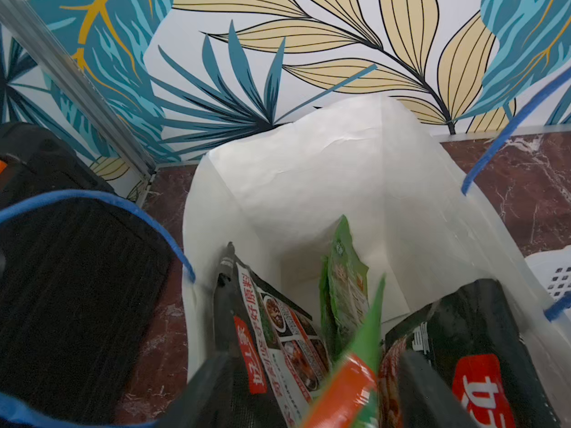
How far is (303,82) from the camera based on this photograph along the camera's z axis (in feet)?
1.714

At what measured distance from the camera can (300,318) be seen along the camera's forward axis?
1.124ft

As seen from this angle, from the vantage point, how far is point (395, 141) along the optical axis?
0.253m

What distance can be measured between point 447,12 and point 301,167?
342mm

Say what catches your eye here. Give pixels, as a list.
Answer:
- cord handles (42,199)
- green-orange packet (349,392)

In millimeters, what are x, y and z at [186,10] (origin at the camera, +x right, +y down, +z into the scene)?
(-146, -285, 451)

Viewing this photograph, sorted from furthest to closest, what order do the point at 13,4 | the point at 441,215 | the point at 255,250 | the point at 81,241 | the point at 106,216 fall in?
the point at 13,4
the point at 106,216
the point at 81,241
the point at 255,250
the point at 441,215

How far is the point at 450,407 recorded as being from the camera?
7.0 centimetres

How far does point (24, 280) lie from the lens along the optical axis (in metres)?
0.324

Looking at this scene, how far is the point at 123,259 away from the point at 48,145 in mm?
163

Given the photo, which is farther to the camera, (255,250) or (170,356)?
(170,356)

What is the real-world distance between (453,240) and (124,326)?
427 millimetres

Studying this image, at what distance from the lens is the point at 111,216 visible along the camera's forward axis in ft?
1.368

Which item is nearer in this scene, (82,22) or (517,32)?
(517,32)

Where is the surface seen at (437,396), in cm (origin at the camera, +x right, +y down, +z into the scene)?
(3.7, 4.1, 7.3)

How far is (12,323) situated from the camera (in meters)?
0.317

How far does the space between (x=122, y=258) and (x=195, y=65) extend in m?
0.311

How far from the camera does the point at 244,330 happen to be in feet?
0.739
